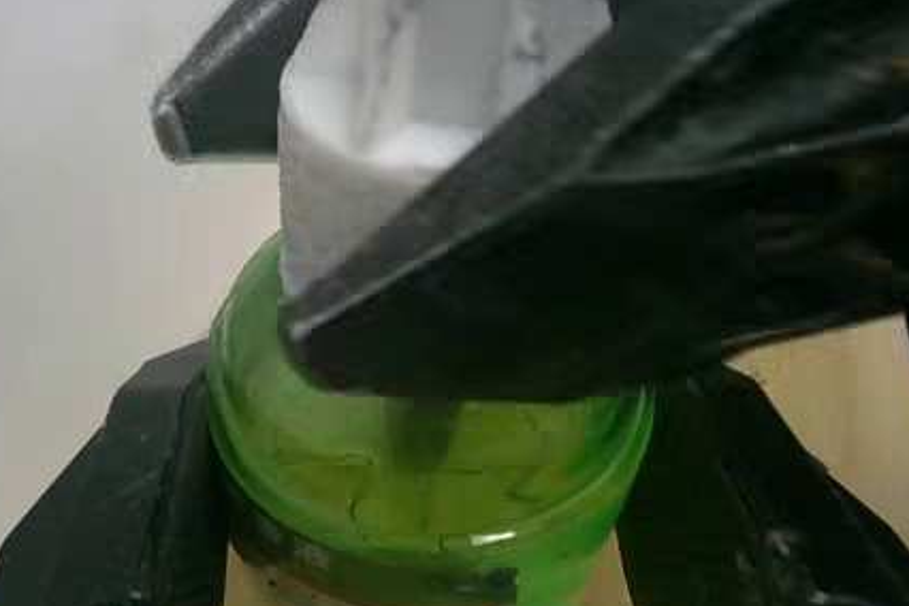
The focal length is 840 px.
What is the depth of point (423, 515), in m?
0.066
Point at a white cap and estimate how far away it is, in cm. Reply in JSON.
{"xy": [410, 7], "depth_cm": 5.1}
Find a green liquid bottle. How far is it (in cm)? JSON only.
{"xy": [419, 534], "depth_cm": 6.6}
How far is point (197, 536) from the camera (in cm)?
7.0
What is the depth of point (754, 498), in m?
0.063
